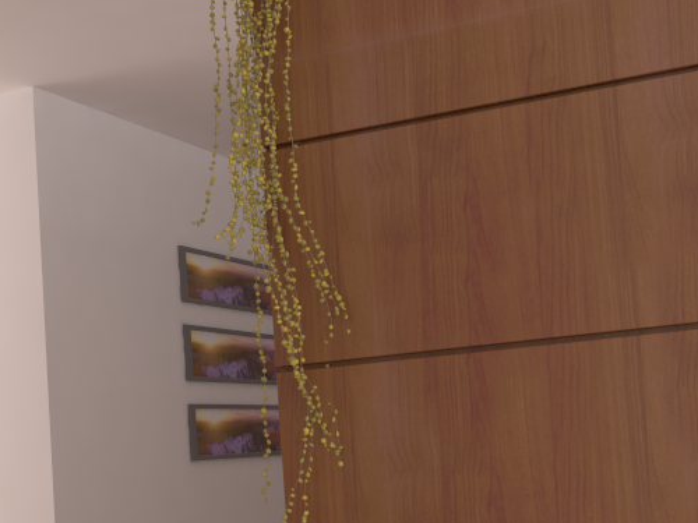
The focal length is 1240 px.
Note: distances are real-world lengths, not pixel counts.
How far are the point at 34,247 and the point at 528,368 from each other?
9.86 ft

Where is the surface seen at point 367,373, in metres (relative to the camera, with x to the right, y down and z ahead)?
(0.03, 0.19, 2.12)

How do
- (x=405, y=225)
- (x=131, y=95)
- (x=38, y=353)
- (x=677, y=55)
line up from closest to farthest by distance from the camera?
1. (x=677, y=55)
2. (x=405, y=225)
3. (x=38, y=353)
4. (x=131, y=95)

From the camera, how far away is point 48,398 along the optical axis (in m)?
4.52

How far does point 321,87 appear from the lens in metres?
2.22

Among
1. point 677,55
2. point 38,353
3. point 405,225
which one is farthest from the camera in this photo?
point 38,353

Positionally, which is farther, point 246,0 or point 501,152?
point 246,0

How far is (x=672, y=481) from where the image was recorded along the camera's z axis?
6.18ft

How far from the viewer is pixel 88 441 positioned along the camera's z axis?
4695mm

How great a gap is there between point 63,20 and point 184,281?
166 cm

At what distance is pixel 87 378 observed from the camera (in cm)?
474

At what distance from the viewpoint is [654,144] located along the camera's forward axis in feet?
6.43

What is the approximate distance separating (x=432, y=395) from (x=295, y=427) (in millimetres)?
264

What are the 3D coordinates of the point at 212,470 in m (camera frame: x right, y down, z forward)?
(-0.61, 0.94, 5.48)

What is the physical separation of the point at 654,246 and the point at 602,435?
1.01 feet

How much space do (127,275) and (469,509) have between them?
3.28 meters

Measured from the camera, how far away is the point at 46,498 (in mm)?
4469

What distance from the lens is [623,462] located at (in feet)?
6.30

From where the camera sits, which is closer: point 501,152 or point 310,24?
point 501,152

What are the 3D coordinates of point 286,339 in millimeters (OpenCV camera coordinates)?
(-110, 139, 2192)

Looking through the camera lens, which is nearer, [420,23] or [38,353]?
[420,23]

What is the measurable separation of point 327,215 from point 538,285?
1.33ft

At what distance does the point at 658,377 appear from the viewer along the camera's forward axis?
191 cm
